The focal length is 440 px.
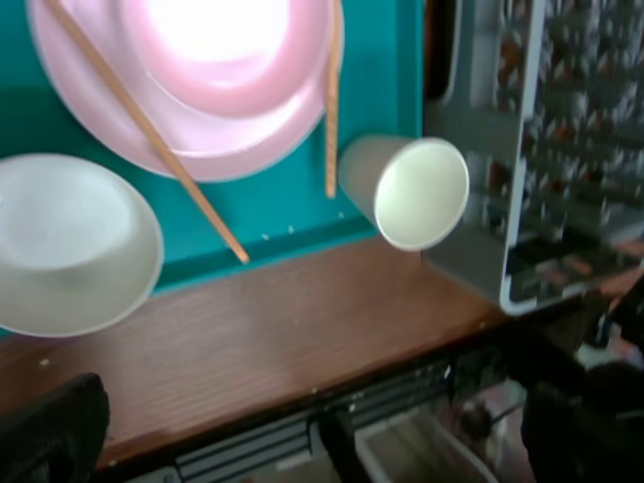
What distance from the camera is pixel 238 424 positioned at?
42.7cm

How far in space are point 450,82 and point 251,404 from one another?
344 millimetres

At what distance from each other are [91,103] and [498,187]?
283mm

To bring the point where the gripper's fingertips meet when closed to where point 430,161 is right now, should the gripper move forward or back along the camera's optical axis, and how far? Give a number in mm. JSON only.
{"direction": "forward", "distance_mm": 203}

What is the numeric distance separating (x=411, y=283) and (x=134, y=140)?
29.3cm

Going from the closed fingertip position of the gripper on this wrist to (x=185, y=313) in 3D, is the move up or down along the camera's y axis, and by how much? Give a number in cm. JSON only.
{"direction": "down", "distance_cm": 2.6}

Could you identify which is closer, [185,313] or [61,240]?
[61,240]

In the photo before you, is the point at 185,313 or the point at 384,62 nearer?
the point at 384,62

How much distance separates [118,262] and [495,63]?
294 mm

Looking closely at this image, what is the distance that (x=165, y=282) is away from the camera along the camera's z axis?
0.33m

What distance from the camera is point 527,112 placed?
287mm

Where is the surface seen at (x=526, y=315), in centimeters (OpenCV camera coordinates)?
(24.8, 9.0, 52.8)

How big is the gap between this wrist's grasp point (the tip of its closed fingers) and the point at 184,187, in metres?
0.23

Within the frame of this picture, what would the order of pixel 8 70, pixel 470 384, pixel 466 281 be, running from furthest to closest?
pixel 470 384 > pixel 466 281 > pixel 8 70

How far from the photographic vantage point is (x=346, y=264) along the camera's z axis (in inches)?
16.08

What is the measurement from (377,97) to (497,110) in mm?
92

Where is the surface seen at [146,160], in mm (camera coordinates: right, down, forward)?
(-115, -53, 284)

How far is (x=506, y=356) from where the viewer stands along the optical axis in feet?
1.65

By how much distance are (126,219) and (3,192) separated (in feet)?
0.23

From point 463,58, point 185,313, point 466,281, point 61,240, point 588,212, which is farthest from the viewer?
point 588,212

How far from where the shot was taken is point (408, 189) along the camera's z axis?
0.31 meters

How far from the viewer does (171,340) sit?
36.9cm

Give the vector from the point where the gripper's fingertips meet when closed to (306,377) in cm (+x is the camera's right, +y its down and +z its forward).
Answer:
(-1.4, 10.5, 35.1)

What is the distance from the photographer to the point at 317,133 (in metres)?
0.34

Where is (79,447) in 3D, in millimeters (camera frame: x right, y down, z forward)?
(-47, 40, 84)

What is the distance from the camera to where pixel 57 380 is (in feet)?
1.13
